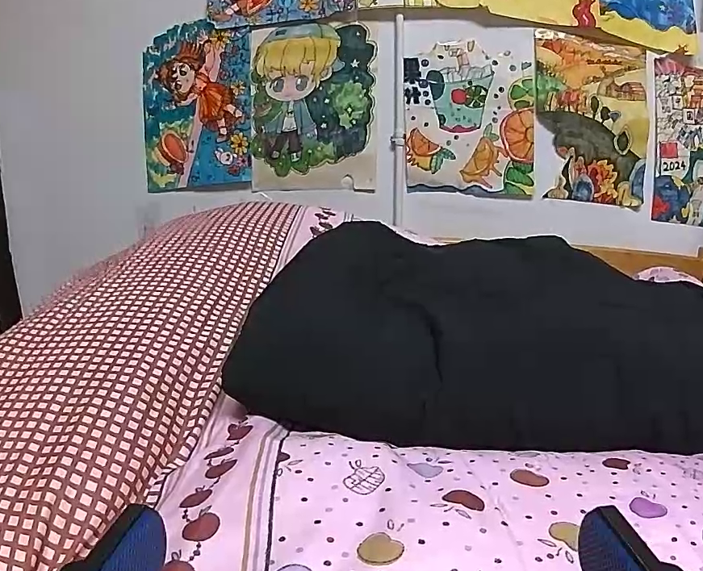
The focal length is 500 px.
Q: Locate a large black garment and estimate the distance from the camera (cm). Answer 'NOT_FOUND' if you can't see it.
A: [526, 348], 31.6 centimeters
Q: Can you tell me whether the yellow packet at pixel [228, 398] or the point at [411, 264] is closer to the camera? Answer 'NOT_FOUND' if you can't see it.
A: NOT_FOUND
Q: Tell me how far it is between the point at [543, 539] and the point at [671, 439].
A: 16.7 centimeters
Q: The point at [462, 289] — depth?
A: 38.2 centimeters
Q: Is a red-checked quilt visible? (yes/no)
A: Yes
